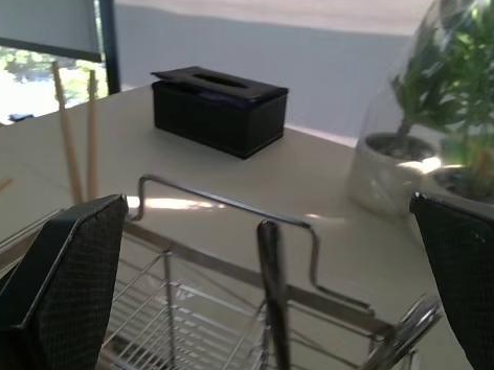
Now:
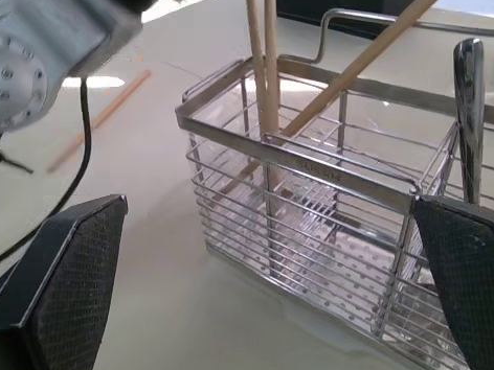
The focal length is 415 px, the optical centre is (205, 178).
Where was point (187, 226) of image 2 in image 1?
out of view
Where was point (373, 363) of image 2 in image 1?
out of view
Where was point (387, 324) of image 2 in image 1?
out of view
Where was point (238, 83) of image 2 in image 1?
hidden
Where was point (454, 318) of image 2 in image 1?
on the gripper
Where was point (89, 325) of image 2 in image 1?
on the gripper
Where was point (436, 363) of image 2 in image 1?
out of view
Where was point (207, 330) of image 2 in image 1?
out of view
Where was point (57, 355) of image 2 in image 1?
on the gripper
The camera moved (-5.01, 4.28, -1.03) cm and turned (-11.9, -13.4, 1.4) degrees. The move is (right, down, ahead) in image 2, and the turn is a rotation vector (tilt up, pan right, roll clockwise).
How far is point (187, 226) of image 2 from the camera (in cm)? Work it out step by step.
Same point in image 1: out of view, so can't triangulate
Depth by eye ≈ 36.6 cm
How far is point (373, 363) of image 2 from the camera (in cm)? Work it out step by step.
Same point in image 1: out of view, so can't triangulate
Depth by eye ≈ 25.9 cm
